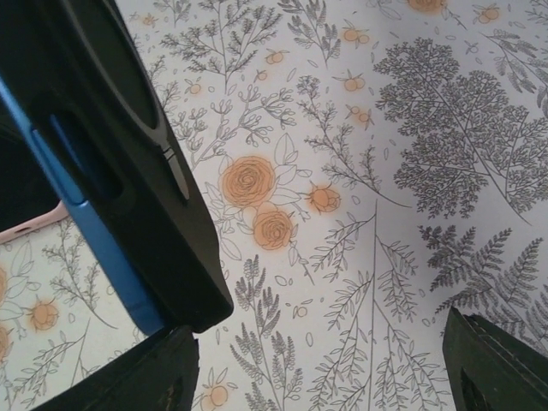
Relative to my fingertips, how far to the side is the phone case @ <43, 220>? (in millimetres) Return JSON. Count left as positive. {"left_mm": 203}
